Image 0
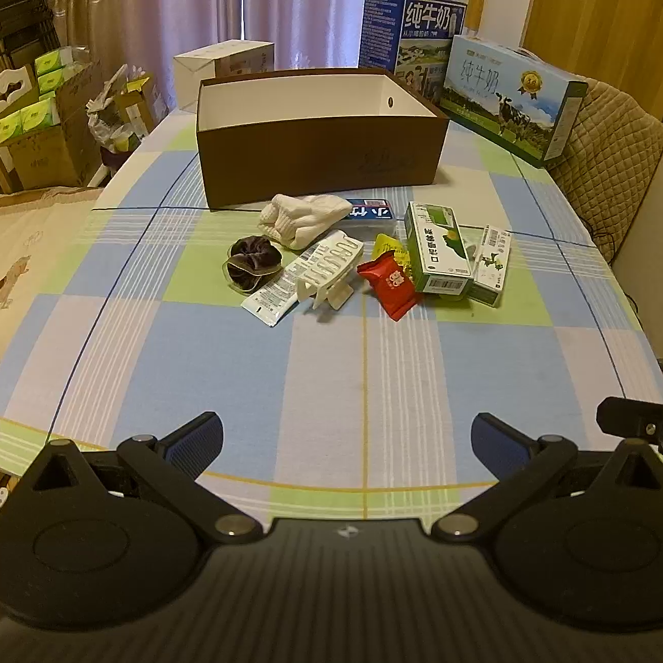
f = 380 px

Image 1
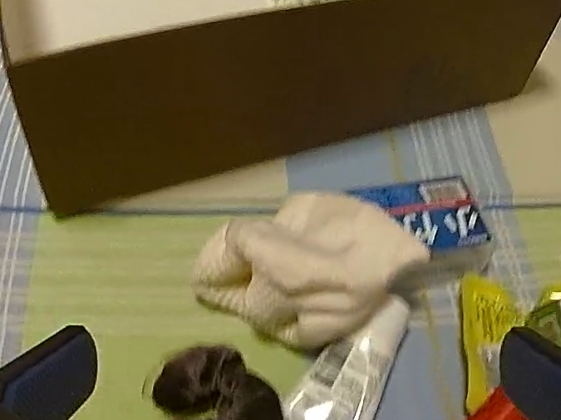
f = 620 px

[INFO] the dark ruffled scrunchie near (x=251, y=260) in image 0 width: 0.060 metres
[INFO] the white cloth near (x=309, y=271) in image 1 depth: 0.268 metres
